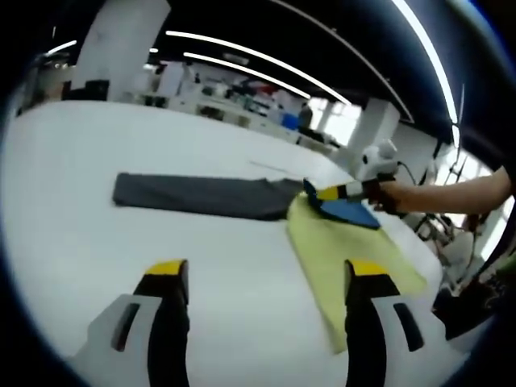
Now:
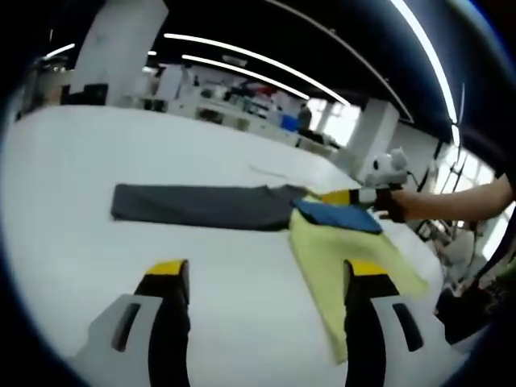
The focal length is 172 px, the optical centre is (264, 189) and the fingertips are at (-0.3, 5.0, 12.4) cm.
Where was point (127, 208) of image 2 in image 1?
[129, 195]
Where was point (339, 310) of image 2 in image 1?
[339, 308]
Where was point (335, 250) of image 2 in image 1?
[333, 243]
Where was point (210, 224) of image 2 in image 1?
[211, 212]
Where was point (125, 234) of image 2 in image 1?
[126, 223]
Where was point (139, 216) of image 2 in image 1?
[140, 203]
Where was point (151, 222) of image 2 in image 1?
[152, 209]
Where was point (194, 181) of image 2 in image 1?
[195, 173]
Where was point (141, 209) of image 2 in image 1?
[143, 196]
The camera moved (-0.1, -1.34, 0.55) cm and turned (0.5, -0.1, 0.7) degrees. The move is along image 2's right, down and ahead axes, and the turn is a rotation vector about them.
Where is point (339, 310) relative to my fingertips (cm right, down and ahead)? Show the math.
Same point in image 1: (339, 308)
Lens distortion: too large to triangulate
Estimated depth ~ 16.5 cm
Right of the camera ~ 9.6 cm
Down from the camera ~ 15.6 cm
From the fingertips = (right, down, depth) - fingertips = (9.6, 15.6, 16.5) - (-0.3, 5.0, 12.4) = (9.9, 10.6, 4.1) cm
Between the fingers? no
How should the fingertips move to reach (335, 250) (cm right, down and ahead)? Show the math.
Same point in image 1: (333, 243)
Lens distortion: too large to triangulate
Estimated depth ~ 28.3 cm
Right of the camera ~ 13.1 cm
Down from the camera ~ 11.1 cm
From the fingertips = (right, down, depth) - fingertips = (13.1, 11.1, 28.3) - (-0.3, 5.0, 12.4) = (13.4, 6.1, 15.9) cm
Between the fingers? no
